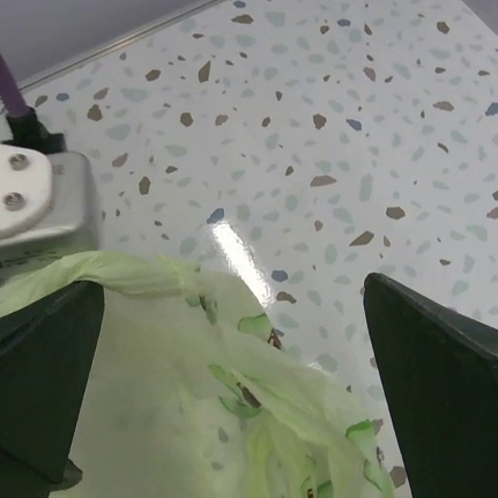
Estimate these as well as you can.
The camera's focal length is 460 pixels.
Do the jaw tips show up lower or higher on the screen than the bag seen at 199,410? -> The jaw tips are higher in the picture.
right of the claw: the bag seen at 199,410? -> no
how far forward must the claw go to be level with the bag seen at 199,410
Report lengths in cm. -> 5.2 cm from the fingertips.
